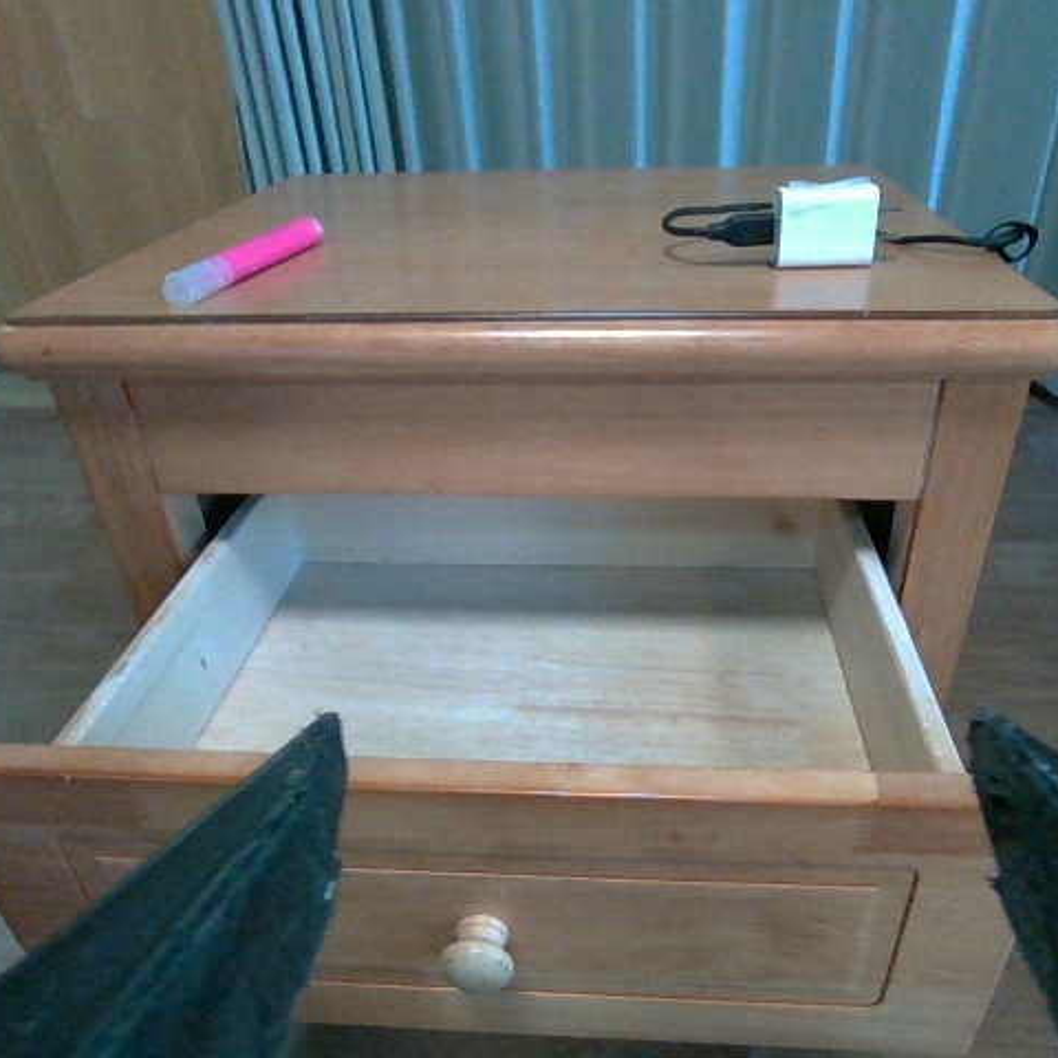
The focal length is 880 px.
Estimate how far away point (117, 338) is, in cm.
38.7
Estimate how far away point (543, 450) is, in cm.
40.9
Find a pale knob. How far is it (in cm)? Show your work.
Pixel: (474, 959)
Endpoints: (444, 954), (508, 954)
Size in the image = 508 - 444 = 64 px
True size ≈ 2.2 cm
Distance from the camera = focal length × true size / size in the image = 880 × 2.2 / 64 = 30.3 cm
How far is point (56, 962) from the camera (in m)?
0.063
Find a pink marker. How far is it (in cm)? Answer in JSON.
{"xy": [230, 265], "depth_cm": 42.9}
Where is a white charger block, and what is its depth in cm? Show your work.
Pixel: (827, 221)
Endpoints: (779, 221), (876, 221)
Size in the image = 876 - 779 = 97 px
True size ≈ 4.8 cm
Distance from the camera = focal length × true size / size in the image = 880 × 4.8 / 97 = 43.5 cm
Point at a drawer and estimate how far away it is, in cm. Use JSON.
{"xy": [646, 737], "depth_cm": 43.2}
